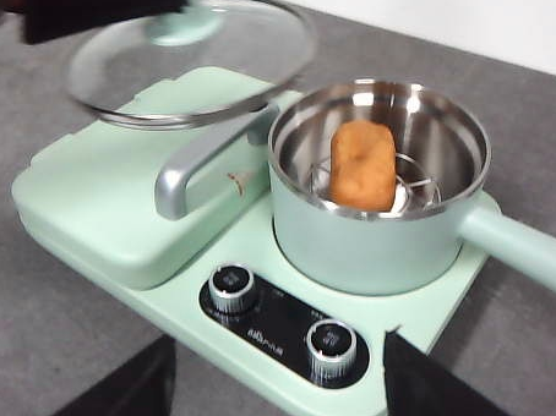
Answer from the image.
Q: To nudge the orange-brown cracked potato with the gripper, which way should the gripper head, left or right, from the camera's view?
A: Right
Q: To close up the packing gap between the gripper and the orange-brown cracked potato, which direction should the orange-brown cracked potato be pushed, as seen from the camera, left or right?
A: Left
